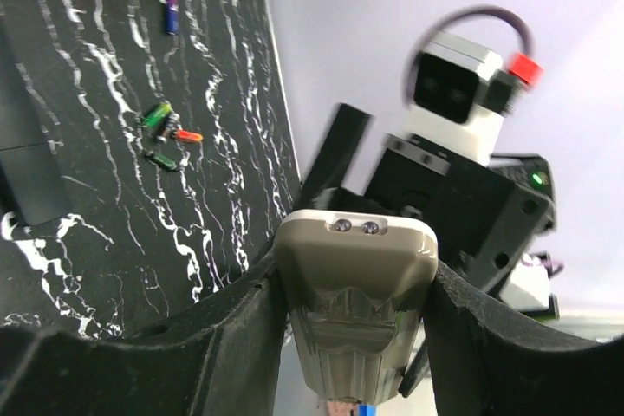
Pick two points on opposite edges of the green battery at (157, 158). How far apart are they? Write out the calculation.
Actual span: about 3.8 cm
Opposite edges: (145, 151), (177, 170)
Span in the image = sqrt((177 - 145)^2 + (170 - 151)^2) = 37 px
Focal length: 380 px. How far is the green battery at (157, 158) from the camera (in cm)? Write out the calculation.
Distance = focal length * actual span / span in the image = 380 * 3.8 / 37 = 39.0 cm
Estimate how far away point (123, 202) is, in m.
0.357
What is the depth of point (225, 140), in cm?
53.2
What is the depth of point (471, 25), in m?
0.683
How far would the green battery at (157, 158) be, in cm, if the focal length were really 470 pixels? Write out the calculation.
Distance = focal length * actual span / span in the image = 470 * 3.8 / 37 = 48.3 cm
